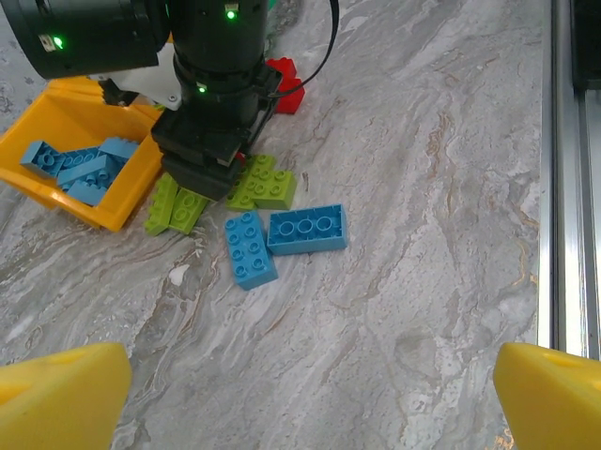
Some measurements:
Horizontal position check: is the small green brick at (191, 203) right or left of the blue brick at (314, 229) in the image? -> left
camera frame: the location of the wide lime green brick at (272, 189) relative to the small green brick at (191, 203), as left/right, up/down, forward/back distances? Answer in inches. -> 3.3 inches to the right, then 0.4 inches up, then 1.3 inches back
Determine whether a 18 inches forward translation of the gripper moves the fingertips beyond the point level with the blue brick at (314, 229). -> yes
